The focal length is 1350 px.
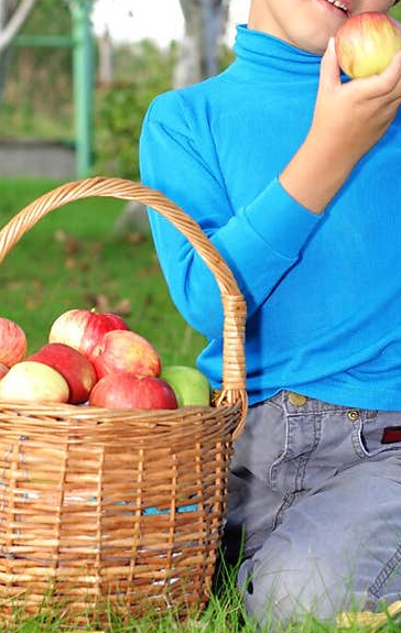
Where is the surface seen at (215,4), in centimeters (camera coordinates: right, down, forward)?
(11, -246, 1047)

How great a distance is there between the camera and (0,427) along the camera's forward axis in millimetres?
2517

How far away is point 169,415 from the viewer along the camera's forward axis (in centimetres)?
249

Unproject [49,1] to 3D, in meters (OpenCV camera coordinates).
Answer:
(-3.29, -6.82, 28.89)

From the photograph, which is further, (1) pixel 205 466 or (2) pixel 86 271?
(2) pixel 86 271

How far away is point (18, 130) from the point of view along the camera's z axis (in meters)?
21.2

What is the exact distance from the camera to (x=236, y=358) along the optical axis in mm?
2632

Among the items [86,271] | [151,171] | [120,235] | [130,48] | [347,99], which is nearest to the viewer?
[347,99]

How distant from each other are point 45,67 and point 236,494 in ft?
62.5

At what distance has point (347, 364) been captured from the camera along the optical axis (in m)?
2.74

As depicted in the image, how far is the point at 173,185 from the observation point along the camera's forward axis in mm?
2923

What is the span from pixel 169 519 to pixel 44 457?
0.26m

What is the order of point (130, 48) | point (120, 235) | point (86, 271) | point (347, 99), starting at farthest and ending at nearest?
point (130, 48), point (120, 235), point (86, 271), point (347, 99)

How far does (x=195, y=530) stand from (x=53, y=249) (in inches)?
299

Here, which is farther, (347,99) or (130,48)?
(130,48)

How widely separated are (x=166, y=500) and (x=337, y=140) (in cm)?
74

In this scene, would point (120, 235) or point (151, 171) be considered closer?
point (151, 171)

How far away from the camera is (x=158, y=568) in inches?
101

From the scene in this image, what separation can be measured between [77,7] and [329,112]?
17338 mm

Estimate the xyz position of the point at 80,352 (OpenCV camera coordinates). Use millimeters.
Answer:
(-251, 75, 2872)

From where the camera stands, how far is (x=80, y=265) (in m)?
9.14

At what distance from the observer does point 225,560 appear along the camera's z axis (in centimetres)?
295

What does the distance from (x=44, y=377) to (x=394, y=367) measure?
0.71 m
